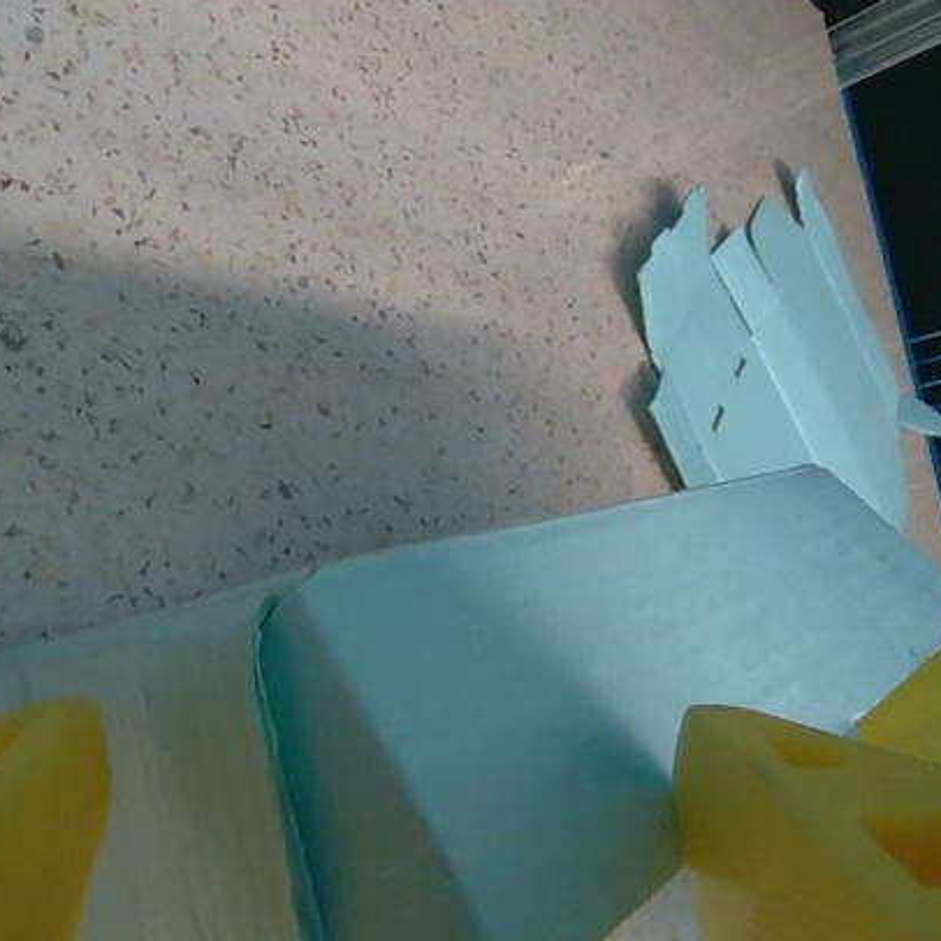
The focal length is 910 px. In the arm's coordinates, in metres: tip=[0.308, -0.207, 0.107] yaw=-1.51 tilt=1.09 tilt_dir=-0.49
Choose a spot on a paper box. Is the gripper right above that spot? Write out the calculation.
Paper box: at (608, 703)
Where the gripper would land: (387, 752)
Gap right in the picture ≈ 0.021 m
Gap up in the picture ≈ 0.006 m
Picture right, in the arm's axes = (cos(yaw), sin(yaw)) = (cos(-1.51), sin(-1.51)) = (0.061, -0.998)
Picture up, in the arm's axes = (-sin(yaw), cos(yaw)) = (0.998, 0.061)
Move = gap right × picture right + gap up × picture up = 0.021 × (0.061, -0.998) + 0.006 × (0.998, 0.061) = (0.007, -0.021) m
Goal = tip + move = (0.308, -0.207) + (0.007, -0.021) = (0.315, -0.228) m
Length of the move = √(0.007² + (-0.021)²) = 0.022 m
Lined up (within 0.02 m)? 0.022 ≥ 0.02, so no
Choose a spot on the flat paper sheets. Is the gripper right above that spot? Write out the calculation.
Flat paper sheets: at (782, 353)
Where the gripper would land: (387, 752)
Gap right in the picture ≈ 0.373 m
Gap up in the picture ≈ 0.206 m
Picture right, in the arm's axes = (cos(yaw), sin(yaw)) = (cos(-1.51), sin(-1.51)) = (0.061, -0.998)
Picture up, in the arm's axes = (-sin(yaw), cos(yaw)) = (0.998, 0.061)
Move = gap right × picture right + gap up × picture up = 0.373 × (0.061, -0.998) + 0.206 × (0.998, 0.061) = (0.228, -0.360) m
Goal = tip + move = (0.308, -0.207) + (0.228, -0.360) = (0.536, -0.567) m
Length of the move = √(0.228² + (-0.360)²) = 0.426 m
Lined up (within 0.02 m)? 0.426 ≥ 0.02, so no
